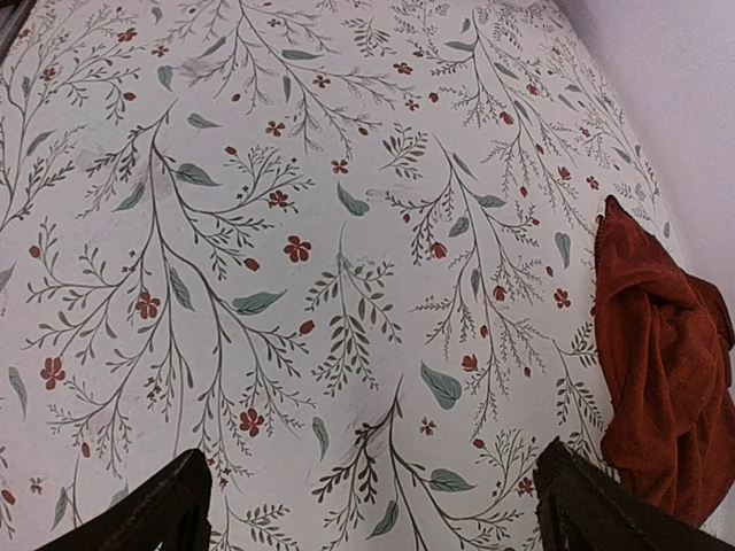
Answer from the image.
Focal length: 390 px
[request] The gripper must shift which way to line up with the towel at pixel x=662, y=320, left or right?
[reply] right
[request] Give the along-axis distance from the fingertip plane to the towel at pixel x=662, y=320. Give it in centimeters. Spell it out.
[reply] sixteen centimetres
